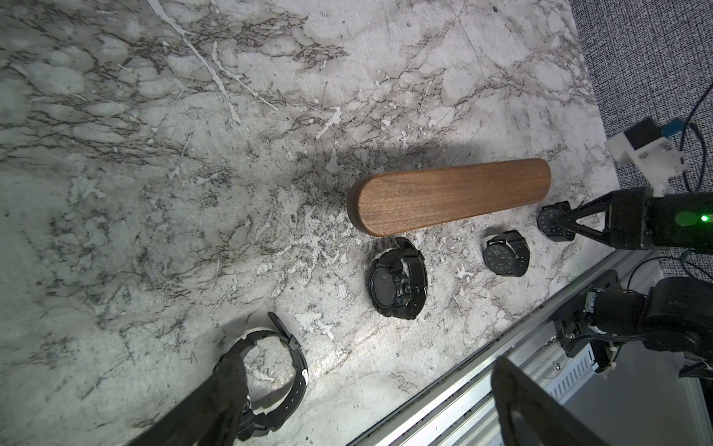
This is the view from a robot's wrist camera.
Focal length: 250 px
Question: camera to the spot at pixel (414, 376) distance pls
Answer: Around 0.285 metres.

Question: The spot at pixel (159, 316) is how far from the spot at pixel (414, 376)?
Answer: Just about 0.256 metres.

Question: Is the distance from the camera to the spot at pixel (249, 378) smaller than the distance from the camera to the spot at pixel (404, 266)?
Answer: yes

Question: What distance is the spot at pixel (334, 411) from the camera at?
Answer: Maybe 0.246 metres.

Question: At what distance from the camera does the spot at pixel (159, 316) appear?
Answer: I'd estimate 0.200 metres.

